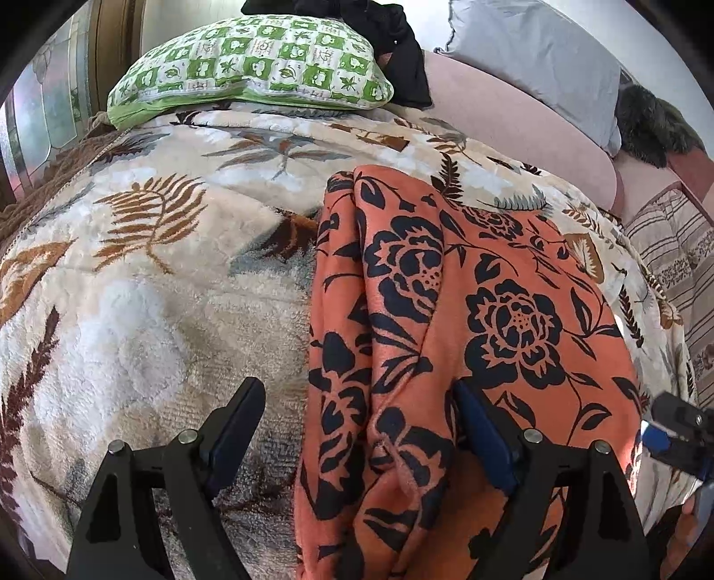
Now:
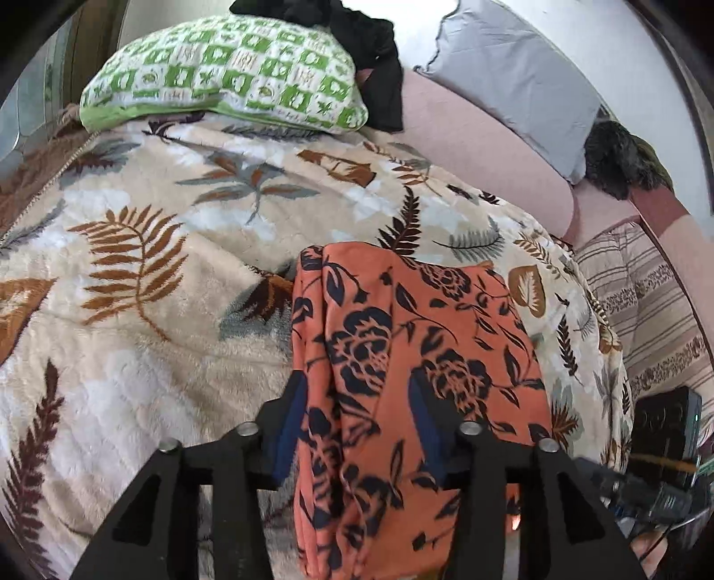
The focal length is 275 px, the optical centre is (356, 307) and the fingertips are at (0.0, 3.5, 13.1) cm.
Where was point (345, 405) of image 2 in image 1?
[382, 330]
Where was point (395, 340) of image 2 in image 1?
[447, 260]
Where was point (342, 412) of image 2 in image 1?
[375, 340]
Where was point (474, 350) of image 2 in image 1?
[538, 285]
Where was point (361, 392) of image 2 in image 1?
[405, 315]
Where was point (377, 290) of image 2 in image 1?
[423, 206]
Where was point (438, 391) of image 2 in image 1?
[498, 329]
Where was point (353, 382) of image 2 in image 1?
[396, 300]
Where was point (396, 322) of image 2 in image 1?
[446, 242]
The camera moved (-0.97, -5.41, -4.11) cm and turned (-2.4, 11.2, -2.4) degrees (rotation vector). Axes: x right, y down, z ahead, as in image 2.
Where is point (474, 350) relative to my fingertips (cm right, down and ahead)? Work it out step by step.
Same point in image 1: (538, 285)
Lens distortion: too large to triangulate
Estimated depth ≈ 21.4 cm
Right of the camera ≈ 9.9 cm
Down from the camera ≈ 3.7 cm
Offset = (right, down, depth) - fingertips = (9.9, 3.7, 21.4) - (0.0, 3.5, 13.1) = (9.9, 0.2, 8.3) cm
Between the fingers? no
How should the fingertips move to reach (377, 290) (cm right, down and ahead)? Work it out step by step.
Same point in image 1: (423, 206)
Lens distortion: small
Corrected for the turn = (423, 206) rotated by (2.4, -11.2, 2.4) degrees = (373, 198)
Disparity in y = 198 - 290 = -92 px
Pixels from centre = 198 - 307 = -109 px
Depth = (focal length * move down - pixels from centre * move ahead) / disparity = (275 * (-5.41) - (-109) * (-4.11)) / (-92) = (-1487.75 - 447.99) / (-92) = -1935.74 / (-92) = 21.0 cm
Right of the camera = (x - centre x) * depth / focal length = (377 - 356) * 21.0 / 275 = 1.6 cm
Down from the camera = (y - centre y) * depth / focal length = (290 - 307) * 21.0 / 275 = -1.3 cm
Offset = (right, down, depth) - fingertips = (1.6, -1.3, 21.0) - (0.0, 3.5, 13.1) = (1.6, -4.8, 7.9) cm
Between the fingers? no
